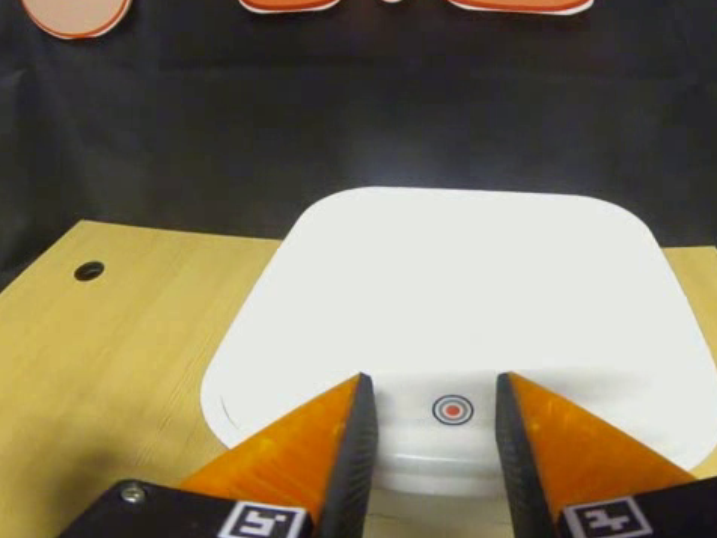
Which lies at a shorter distance from the camera: pixel column 546, row 134 or pixel column 567, row 493?
A. pixel column 567, row 493
B. pixel column 546, row 134
A
how much deeper in the frame is pixel column 624, row 77 than pixel column 295, row 281
A. 0.220 m
B. 0.137 m
C. 0.355 m
B
Range to pixel column 57, row 345?
A. 0.259 m
B. 0.610 m
C. 0.935 m
D. 0.398 m
B
What is the depth value of pixel column 83, row 481?
A. 0.681 m
B. 0.433 m
B
Give me the depth of pixel column 107, row 375.
A. 0.557 m
B. 0.366 m
C. 0.849 m
D. 1.294 m
A
